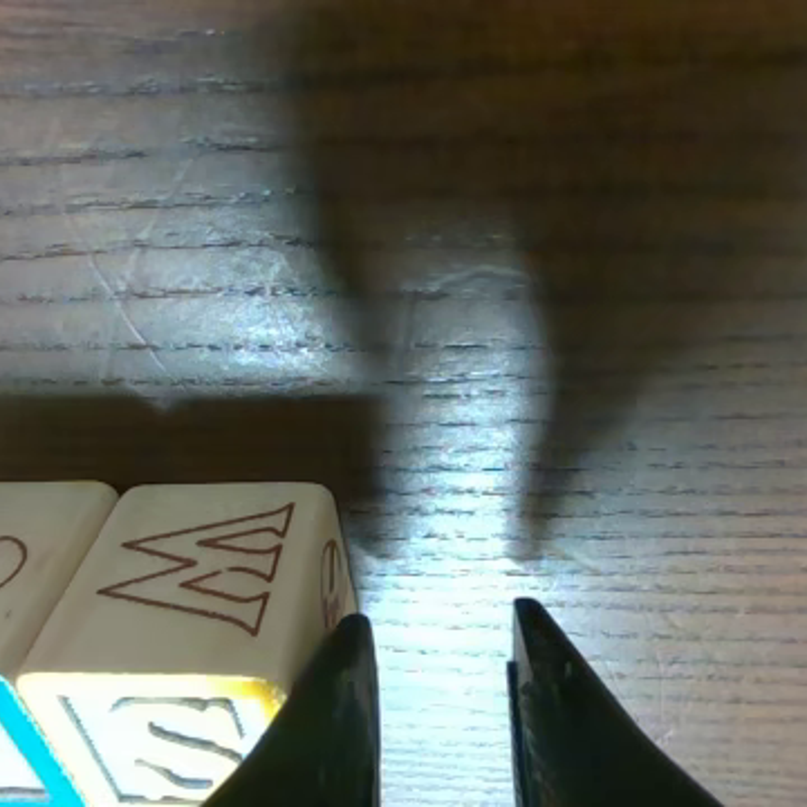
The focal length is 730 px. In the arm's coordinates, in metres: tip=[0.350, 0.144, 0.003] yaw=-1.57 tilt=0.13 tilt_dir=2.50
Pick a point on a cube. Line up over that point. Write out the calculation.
Cube: pixel (209, 595)
Going straight down, the gripper lands at: (420, 589)
Offset right in the image ≈ -0.022 m
Offset up in the image ≈ 0.018 m
Image right, in the arm's axes = (cos(yaw), sin(yaw)) = (cos(-1.57), sin(-1.57)) = (0.001, -1.000)
Image up, in the arm's axes = (-sin(yaw), cos(yaw)) = (1.000, 0.001)
Move = offset right * image right + offset up * image up = -0.022 * (0.001, -1.000) + 0.018 * (1.000, 0.001) = (0.018, 0.022) m
Target = tip + move = (0.350, 0.144) + (0.018, 0.022) = (0.368, 0.166) m
Length of the move = sqrt(0.018^2 + 0.022^2) = 0.028 m
Lined up before moving (within 0.02 m)? 0.028 >= 0.02, so no
